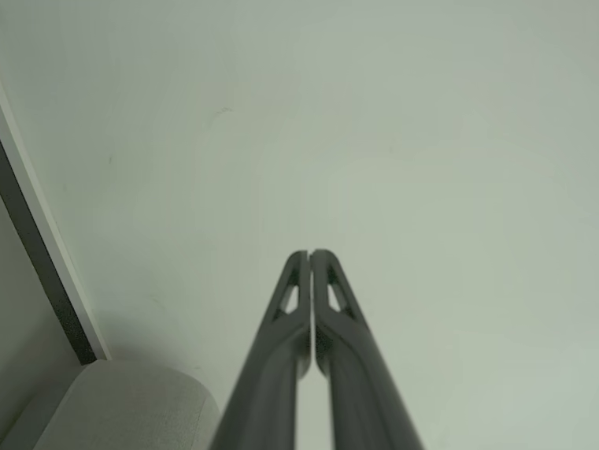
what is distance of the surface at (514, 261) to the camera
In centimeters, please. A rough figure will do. 65 cm
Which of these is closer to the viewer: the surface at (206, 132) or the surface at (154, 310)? The surface at (206, 132)
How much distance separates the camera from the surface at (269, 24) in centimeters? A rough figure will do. 47 cm
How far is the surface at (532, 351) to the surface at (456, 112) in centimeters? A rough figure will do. 55 cm
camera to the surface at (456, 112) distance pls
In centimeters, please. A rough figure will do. 53 cm
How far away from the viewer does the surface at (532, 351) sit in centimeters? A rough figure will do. 77 cm
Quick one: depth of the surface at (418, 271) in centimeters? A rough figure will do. 68 cm
